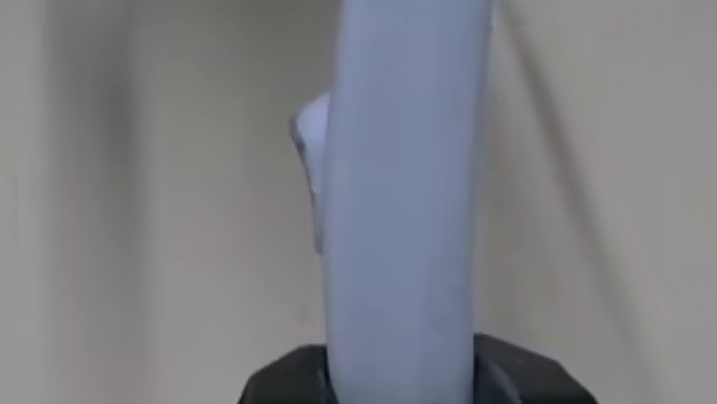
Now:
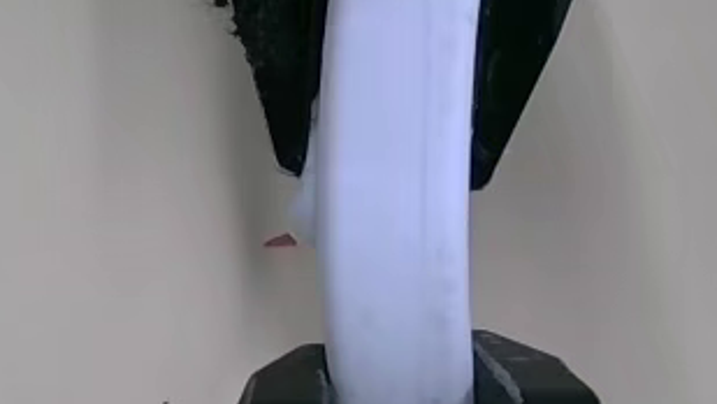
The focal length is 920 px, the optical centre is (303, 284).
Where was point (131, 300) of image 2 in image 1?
[259, 289]
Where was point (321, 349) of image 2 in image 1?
on the gripper
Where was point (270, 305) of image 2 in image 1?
hidden
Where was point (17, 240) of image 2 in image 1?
[166, 258]
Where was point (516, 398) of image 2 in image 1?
on the gripper
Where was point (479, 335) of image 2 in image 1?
on the gripper
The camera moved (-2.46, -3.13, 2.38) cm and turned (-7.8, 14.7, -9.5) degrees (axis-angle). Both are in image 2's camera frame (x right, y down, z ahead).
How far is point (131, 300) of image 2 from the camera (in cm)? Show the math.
Match in image 1: (259, 289)
Lens distortion: small
With the camera's turn undone = (259, 289) rotated by (7.8, -14.7, 9.5) degrees = (24, 132)
Parallax in y = 132 − 300 = -168 px
Pixels from centre = 132 − 284 = -152 px
Depth = (focal length × move down − pixels from centre × move ahead) ÷ parallax = (920 × (-3.13) − (-152) × 2.38) ÷ (-168) = (-2879.6 − (-361.76)) ÷ (-168) = -2517.84 ÷ (-168) = 15.0 cm
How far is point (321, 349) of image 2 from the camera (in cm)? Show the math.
Match in image 1: it moves with the camera, so can't triangulate
Depth by eye ≈ 8.9 cm
